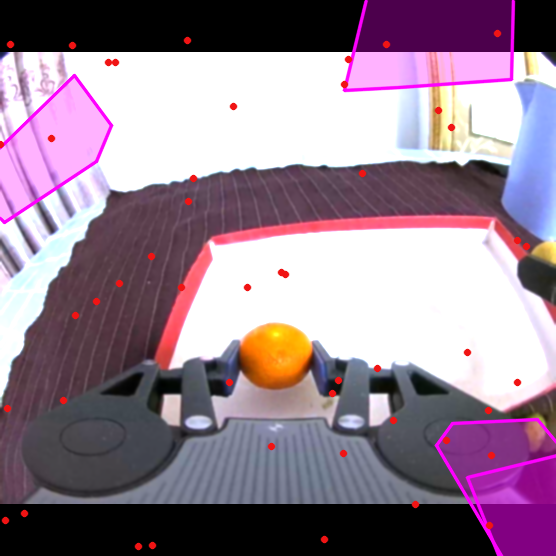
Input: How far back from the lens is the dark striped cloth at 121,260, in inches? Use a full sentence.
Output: From where the picture was taken, the dark striped cloth at 121,260 is about 12.9 inches away.
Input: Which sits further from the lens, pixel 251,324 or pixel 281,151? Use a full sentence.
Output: Between pixel 281,151 and pixel 251,324, the object deeper in the scene is pixel 281,151.
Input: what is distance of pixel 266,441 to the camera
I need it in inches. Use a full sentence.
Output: In camera coordinates, pixel 266,441 has a depth of 2.1 inches.
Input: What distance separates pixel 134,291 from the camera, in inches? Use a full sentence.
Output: Pixel 134,291 sits 10.7 inches from the camera.
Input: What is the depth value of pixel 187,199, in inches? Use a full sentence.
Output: From the viewpoint of this photo, pixel 187,199 is 16.9 inches away.
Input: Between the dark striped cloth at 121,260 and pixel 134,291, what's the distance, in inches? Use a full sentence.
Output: A straight line from the dark striped cloth at 121,260 to pixel 134,291 would be 3.7 inches long.
